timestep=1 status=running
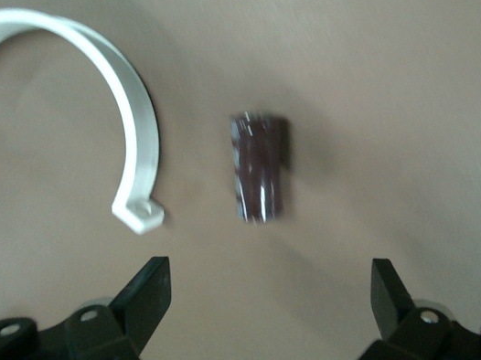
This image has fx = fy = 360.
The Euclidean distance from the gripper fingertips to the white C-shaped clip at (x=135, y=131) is 122 mm.
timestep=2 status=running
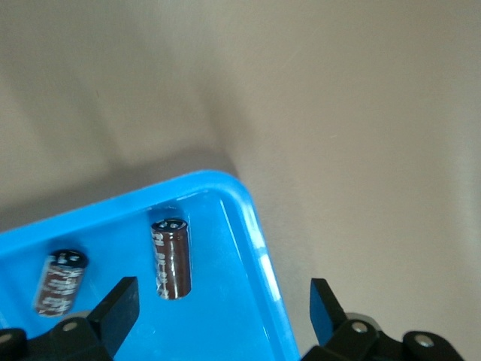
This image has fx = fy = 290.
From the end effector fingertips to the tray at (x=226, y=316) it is 134 mm.
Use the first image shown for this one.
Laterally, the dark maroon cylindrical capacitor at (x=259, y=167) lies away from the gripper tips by 8 mm left.
